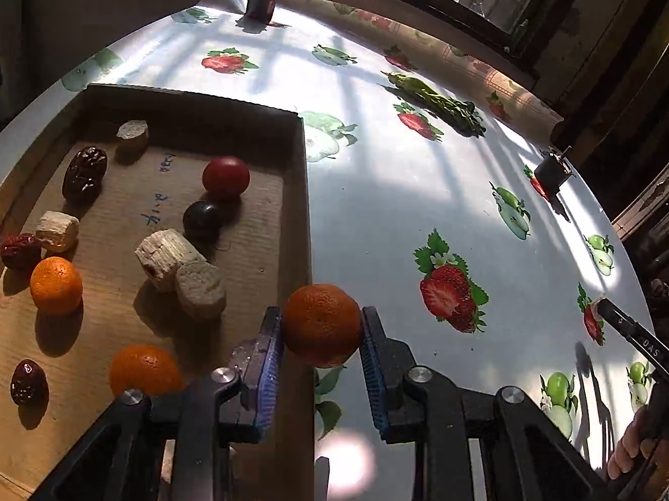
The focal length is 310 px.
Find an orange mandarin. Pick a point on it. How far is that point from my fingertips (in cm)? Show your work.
Where the fingertips would meet: pixel (321, 315), depth ~ 13.1 cm
Orange mandarin: pixel (322, 321), depth ~ 10.5 cm
Ahead = object depth - fingertip depth = 10.5 - 13.1 = -2.6 cm
Right of the fingertips ~ 0.0 cm
Down from the fingertips ~ -0.4 cm
Straight-line distance = sqrt(ahead**2 + right**2 + down**2) = sqrt((-2.6)**2 + 0.0**2 + (-0.4)**2) = 2.6 cm
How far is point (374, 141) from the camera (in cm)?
31.5
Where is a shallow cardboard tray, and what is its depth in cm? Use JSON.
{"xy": [301, 208], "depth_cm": 18.7}
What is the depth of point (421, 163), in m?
0.320
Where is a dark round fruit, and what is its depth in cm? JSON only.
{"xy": [202, 220], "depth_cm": 17.1}
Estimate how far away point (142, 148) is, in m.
0.207
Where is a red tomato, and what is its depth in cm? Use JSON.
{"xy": [225, 177], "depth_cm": 19.0}
